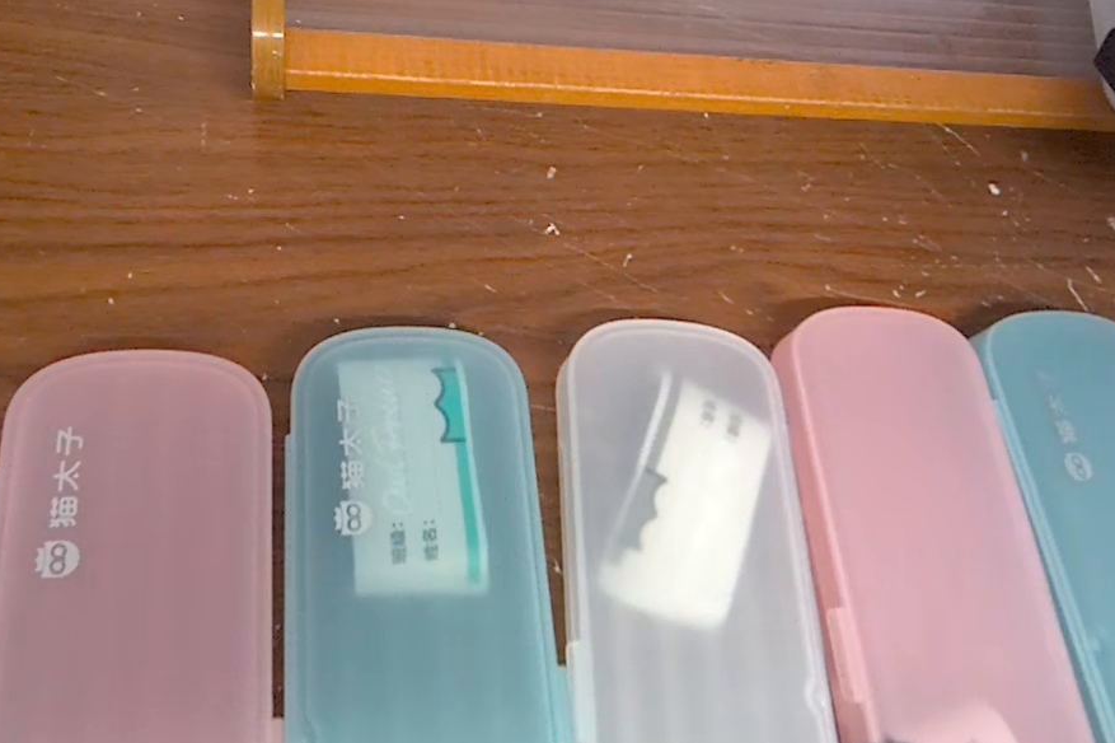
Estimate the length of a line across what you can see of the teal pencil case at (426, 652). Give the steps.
True size: about 7.6 cm
Opposite edges: (284, 652), (556, 652)
Apparent size = 556 - 284 = 272 px
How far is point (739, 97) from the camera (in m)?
0.336
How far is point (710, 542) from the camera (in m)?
0.266
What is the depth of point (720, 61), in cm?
34.0
